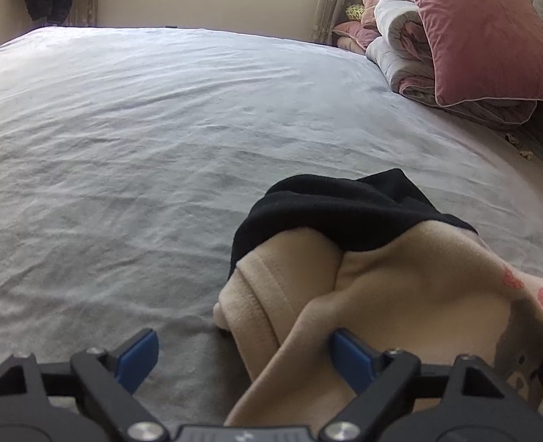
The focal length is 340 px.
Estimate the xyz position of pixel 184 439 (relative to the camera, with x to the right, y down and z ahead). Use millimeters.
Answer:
(-16, 42, 54)

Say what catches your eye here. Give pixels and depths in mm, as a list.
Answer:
- grey bed sheet (91, 140): 352 mm
- cream sweatshirt (405, 293): 157 mm
- rolled quilt (405, 54): 820 mm
- pink pillow (486, 23): 567 mm

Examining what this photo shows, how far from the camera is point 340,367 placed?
5.09 inches

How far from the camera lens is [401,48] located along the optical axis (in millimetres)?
815

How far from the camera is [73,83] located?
0.522 meters

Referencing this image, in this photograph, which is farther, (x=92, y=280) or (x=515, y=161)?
(x=515, y=161)

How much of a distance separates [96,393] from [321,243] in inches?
5.30

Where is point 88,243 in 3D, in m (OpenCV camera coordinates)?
(-0.136, 0.014, 0.225)

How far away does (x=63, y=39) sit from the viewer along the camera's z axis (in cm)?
98.3

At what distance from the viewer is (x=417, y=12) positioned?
721mm

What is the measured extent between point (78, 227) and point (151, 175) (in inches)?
3.78

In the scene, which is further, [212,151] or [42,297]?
[212,151]

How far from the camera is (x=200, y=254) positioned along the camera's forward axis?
0.239m

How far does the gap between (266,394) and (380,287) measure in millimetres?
75

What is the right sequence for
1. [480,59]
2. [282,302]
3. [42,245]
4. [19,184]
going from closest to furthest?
[282,302], [42,245], [19,184], [480,59]

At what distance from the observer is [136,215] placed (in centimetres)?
26.1

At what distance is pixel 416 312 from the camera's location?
0.503 feet

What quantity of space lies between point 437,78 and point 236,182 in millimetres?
653
